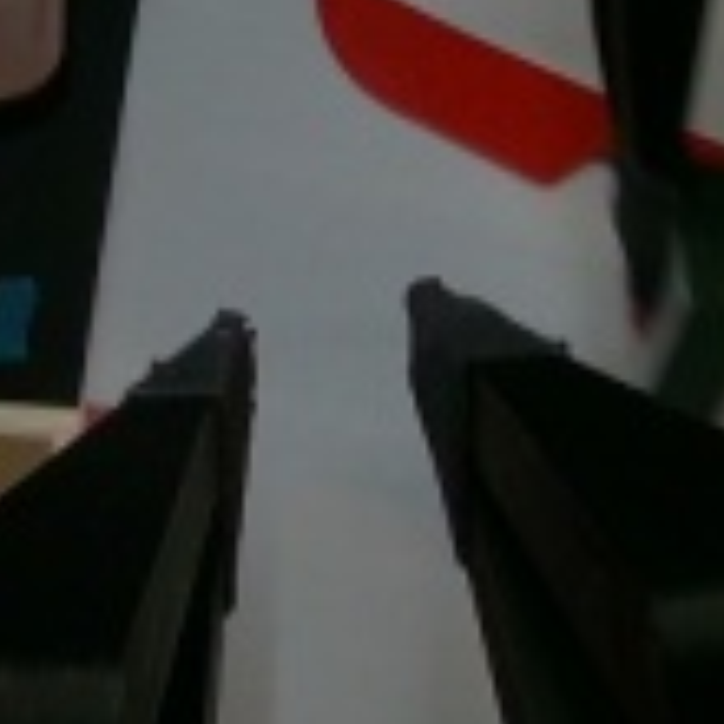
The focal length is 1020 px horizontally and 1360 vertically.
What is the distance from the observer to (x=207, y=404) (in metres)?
0.111

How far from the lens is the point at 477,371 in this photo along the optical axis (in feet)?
0.380

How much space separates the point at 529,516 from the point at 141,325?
0.685 ft

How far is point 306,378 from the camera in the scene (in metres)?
0.288

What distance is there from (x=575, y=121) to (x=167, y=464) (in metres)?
0.256

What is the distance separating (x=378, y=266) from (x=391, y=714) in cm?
10.0

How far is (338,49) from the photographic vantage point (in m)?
0.342

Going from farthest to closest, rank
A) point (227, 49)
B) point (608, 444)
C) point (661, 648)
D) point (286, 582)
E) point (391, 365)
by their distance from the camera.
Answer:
point (227, 49) → point (391, 365) → point (286, 582) → point (608, 444) → point (661, 648)

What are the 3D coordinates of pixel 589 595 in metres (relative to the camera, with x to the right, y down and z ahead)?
(0.019, 0.014, 0.088)

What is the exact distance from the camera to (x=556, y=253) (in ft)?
1.018

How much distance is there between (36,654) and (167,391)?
4.4cm

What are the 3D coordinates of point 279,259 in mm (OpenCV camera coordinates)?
(-25, -23, 305)

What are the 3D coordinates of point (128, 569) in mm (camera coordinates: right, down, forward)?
(-19, 12, 83)

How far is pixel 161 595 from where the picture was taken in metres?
0.085

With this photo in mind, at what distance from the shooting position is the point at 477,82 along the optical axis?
0.337m

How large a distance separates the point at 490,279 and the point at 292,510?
8.1 cm

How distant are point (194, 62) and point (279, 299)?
8.1 cm

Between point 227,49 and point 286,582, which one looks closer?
point 286,582

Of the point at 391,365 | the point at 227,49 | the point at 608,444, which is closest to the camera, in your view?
the point at 608,444

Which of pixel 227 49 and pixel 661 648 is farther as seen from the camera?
pixel 227 49

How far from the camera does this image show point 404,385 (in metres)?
0.288

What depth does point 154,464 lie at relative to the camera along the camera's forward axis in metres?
0.100

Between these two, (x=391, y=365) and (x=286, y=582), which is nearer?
(x=286, y=582)
